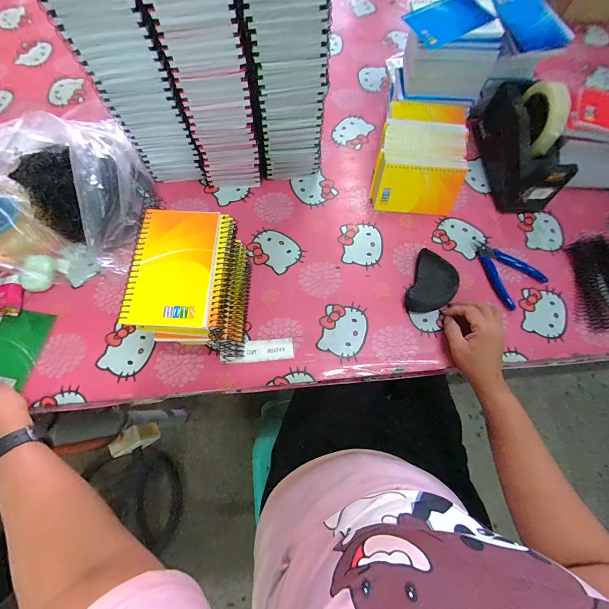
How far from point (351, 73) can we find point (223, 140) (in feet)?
1.243

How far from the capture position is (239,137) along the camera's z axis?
1.426 feet

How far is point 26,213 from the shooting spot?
431 millimetres

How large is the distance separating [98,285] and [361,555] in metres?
0.489

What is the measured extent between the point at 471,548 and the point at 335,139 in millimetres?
616

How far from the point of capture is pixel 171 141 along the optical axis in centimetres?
44.3

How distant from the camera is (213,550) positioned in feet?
3.360

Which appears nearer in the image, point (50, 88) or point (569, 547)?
point (569, 547)

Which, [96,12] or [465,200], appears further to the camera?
[465,200]

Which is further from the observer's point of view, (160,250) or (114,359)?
(114,359)

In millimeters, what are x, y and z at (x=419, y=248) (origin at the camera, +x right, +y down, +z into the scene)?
(193, -95, 483)

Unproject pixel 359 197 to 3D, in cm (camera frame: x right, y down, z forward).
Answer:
(9.9, -19.4, 51.9)

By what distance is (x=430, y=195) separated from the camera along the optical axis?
475mm

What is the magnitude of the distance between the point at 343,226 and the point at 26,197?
49.5cm

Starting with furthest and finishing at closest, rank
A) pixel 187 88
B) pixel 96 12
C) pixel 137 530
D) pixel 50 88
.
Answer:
pixel 137 530 > pixel 50 88 > pixel 187 88 > pixel 96 12

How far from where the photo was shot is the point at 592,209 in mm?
553

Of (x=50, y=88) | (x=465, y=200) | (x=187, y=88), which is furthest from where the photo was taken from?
(x=50, y=88)

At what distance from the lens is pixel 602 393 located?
121.3 cm

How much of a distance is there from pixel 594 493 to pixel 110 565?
5.777 feet

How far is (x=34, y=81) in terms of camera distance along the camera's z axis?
0.590 metres

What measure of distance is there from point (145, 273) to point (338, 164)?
408mm

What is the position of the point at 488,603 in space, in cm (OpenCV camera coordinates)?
(11.9, 19.3, 18.4)

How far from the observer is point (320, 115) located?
422 mm
